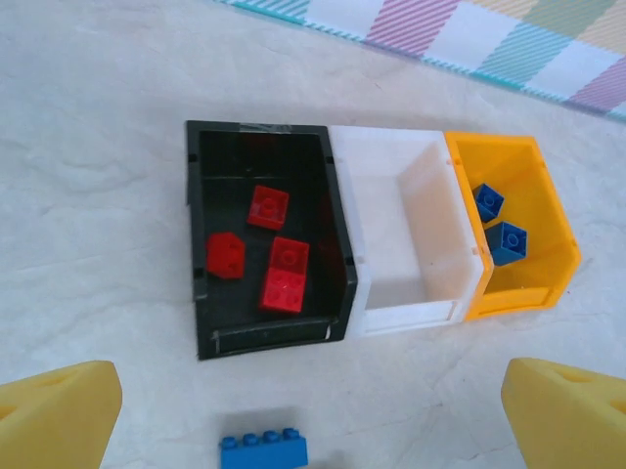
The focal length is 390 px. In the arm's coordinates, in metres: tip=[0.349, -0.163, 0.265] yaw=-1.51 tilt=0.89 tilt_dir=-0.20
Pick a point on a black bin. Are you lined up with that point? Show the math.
Black bin: at (269, 337)
Going straight down, the gripper lands at: (214, 391)
Error right in the picture ~ 0.035 m
Error up in the picture ~ 0.039 m
Picture right, in the arm's axes = (cos(yaw), sin(yaw)) = (cos(-1.51), sin(-1.51)) = (0.061, -0.998)
Picture up, in the arm's axes = (-sin(yaw), cos(yaw)) = (0.998, 0.061)
Move = error right * picture right + error up * picture up = 0.035 * (0.061, -0.998) + 0.039 * (0.998, 0.061) = (0.041, -0.033) m
Goal = tip + move = (0.349, -0.163) + (0.041, -0.033) = (0.390, -0.196) m
Distance to move = sqrt(0.041**2 + (-0.033)**2) = 0.053 m
Lined up (within 0.02 m)? 0.053 >= 0.02, so no
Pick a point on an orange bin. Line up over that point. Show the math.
Orange bin: at (509, 298)
Going straight down, the gripper lands at: (214, 391)
Error right in the picture ~ 0.272 m
Error up in the picture ~ 0.083 m
Picture right, in the arm's axes = (cos(yaw), sin(yaw)) = (cos(-1.51), sin(-1.51)) = (0.061, -0.998)
Picture up, in the arm's axes = (-sin(yaw), cos(yaw)) = (0.998, 0.061)
Move = error right * picture right + error up * picture up = 0.272 * (0.061, -0.998) + 0.083 * (0.998, 0.061) = (0.099, -0.266) m
Goal = tip + move = (0.349, -0.163) + (0.099, -0.266) = (0.448, -0.429) m
Distance to move = sqrt(0.099**2 + (-0.266)**2) = 0.284 m
Lined up already (within 0.02 m)? 0.284 >= 0.02, so no
